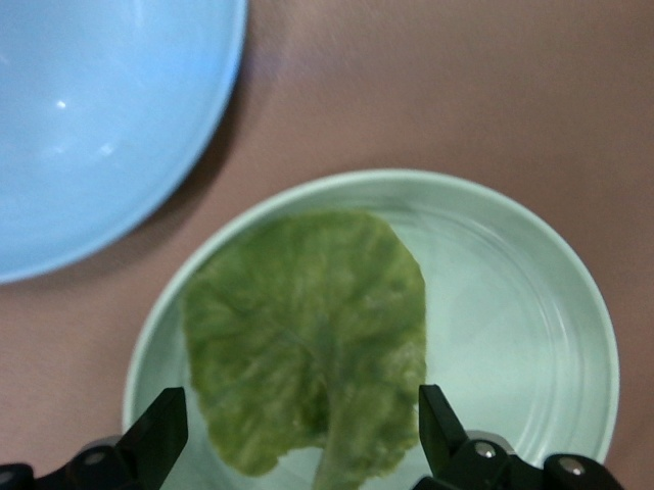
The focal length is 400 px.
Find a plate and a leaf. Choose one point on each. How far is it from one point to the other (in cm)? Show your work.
Plate: pixel (523, 352), depth ≈ 17.5 cm
Leaf: pixel (305, 310), depth ≈ 15.8 cm
Offset in the image plane ≈ 9.9 cm
Depth offset = 17.5 - 15.8 = 1.7 cm
Straight-line distance = √(offset in the image plane² + depth offset²) = √(9.9² + 1.7²) = 10.0 cm
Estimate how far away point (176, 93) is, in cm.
14.0
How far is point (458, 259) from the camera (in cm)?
16.4
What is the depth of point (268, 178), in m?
0.160
